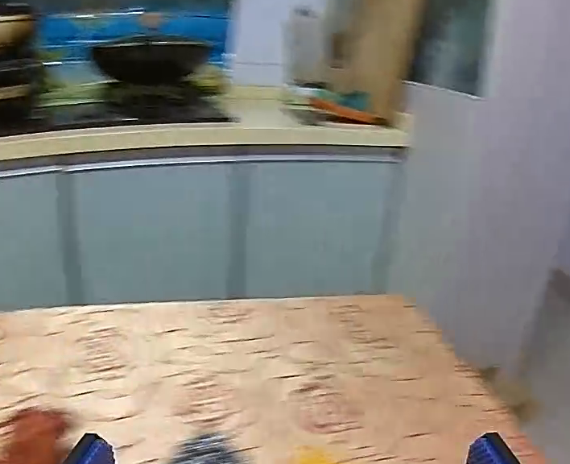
From where the picture was taken, pixel (26, 18) is about 0.969 m away.
Ranking pixel (245, 411) and pixel (18, 47) by depth, the farther comes out as pixel (18, 47).
Seen from the camera, pixel (91, 15) lies at a depth of 1.287 m.
Of pixel (97, 371) and pixel (511, 57), the one sitting further away is pixel (511, 57).
Measured from the camera, pixel (2, 118) is 1.013 m away.
